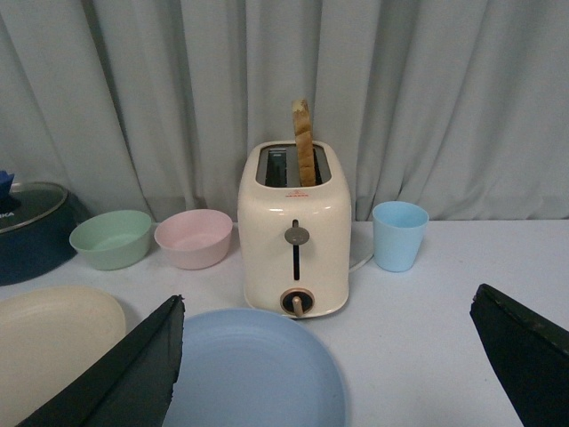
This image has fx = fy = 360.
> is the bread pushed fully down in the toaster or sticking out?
Sticking out of the top.
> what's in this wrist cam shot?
A tabletop with a cream toaster, plates, small pastel bowls, a blue cup and a dark lidded pot, in front of a grey curtain, with the dark gripper fingers at the edges.
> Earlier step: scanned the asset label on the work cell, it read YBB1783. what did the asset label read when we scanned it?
The asset label read YBB1783.
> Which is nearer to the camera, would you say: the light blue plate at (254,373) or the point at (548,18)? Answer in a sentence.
The closer one is the light blue plate at (254,373).
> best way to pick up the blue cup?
Grip gently across its sides, keeping it upright.
